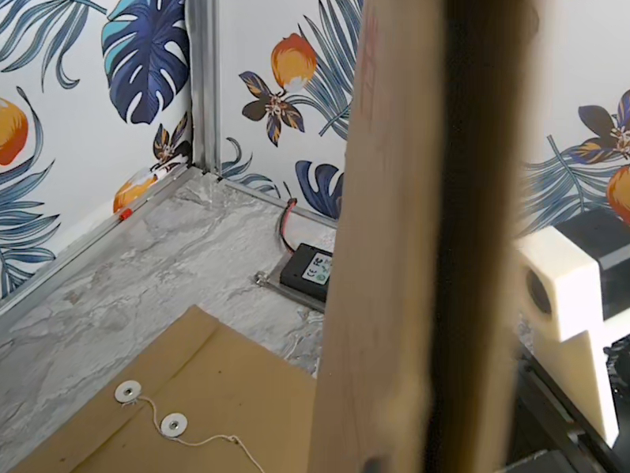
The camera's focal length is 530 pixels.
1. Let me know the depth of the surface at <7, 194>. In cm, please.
65.5 cm
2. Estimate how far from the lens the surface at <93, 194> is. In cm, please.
78.7 cm
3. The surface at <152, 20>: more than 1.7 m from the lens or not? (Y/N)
N
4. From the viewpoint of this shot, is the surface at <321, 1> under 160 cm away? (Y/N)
Y
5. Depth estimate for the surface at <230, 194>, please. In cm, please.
86.7 cm
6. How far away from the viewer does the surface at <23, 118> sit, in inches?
24.9 in
